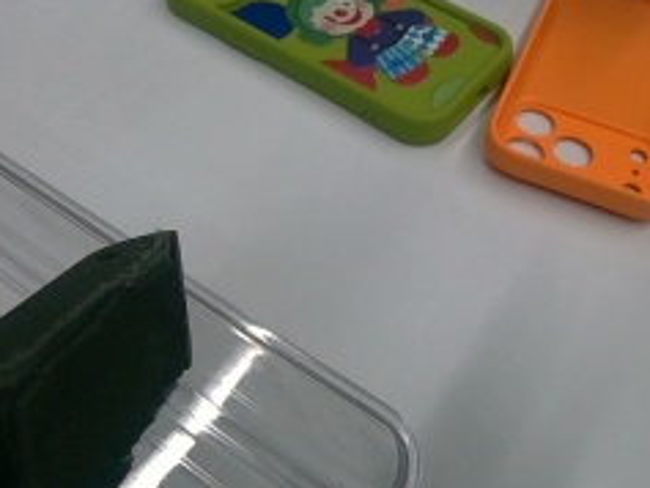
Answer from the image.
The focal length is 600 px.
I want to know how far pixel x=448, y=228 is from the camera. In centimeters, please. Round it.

About 21 cm

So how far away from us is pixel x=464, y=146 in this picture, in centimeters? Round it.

About 23 cm

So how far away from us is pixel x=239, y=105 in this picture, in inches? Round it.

About 10 in

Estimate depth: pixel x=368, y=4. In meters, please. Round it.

About 0.26 m

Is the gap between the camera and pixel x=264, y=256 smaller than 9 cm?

No

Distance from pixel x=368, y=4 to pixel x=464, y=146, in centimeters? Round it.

About 9 cm

